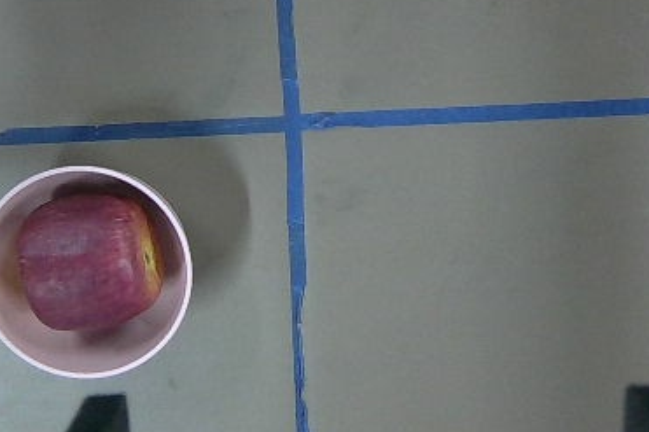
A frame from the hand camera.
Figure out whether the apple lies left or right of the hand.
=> Left
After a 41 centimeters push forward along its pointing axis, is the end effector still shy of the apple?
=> No
